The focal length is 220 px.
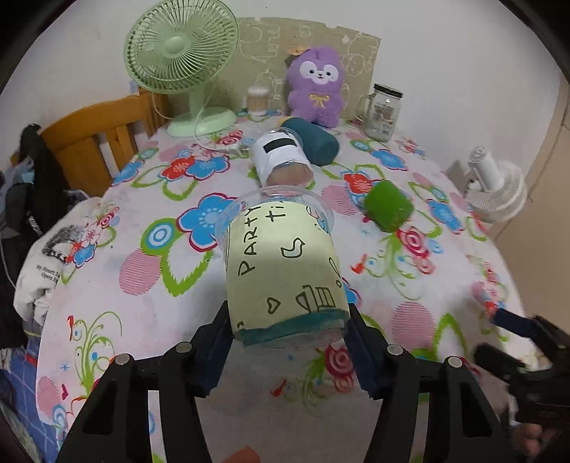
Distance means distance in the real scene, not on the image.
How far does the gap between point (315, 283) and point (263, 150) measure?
0.215m

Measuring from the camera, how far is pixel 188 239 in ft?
0.740

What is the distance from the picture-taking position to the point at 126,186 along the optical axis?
0.279 m

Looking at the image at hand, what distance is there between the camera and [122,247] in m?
0.210

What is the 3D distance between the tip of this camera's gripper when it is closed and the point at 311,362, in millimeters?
68

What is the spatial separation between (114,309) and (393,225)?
1.067 feet

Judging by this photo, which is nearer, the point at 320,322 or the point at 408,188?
the point at 320,322

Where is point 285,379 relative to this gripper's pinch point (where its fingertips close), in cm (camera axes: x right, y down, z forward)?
(-0.1, 6.7, 1.9)

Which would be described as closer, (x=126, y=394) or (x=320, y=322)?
(x=126, y=394)

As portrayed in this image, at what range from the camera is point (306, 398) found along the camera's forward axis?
0.141 m

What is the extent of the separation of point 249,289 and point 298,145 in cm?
22.6

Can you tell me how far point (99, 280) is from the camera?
0.584 ft

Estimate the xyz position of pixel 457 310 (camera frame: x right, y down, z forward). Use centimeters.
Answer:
(20.1, 7.3, 19.3)

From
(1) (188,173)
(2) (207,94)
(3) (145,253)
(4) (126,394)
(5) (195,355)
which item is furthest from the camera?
(2) (207,94)

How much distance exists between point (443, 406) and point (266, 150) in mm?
275

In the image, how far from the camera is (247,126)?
429mm

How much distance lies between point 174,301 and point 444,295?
290mm

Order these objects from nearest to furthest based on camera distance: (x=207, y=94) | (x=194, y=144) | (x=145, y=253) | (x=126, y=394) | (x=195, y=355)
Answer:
1. (x=126, y=394)
2. (x=195, y=355)
3. (x=145, y=253)
4. (x=194, y=144)
5. (x=207, y=94)

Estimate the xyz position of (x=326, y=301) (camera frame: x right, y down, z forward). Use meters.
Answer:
(0.015, 0.020, 0.082)

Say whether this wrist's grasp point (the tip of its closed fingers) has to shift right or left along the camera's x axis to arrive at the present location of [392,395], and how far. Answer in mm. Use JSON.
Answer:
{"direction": "right", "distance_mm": 32}

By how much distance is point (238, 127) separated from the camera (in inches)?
16.75

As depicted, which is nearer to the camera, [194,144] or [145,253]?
[145,253]

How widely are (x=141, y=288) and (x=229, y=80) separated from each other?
54.0 cm

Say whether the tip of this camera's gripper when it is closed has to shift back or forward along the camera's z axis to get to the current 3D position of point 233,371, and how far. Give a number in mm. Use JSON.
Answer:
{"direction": "forward", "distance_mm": 19}

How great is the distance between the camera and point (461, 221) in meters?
0.300

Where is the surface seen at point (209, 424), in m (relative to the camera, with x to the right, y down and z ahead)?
(-0.059, 0.133, 0.119)

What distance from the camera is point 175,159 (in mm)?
331
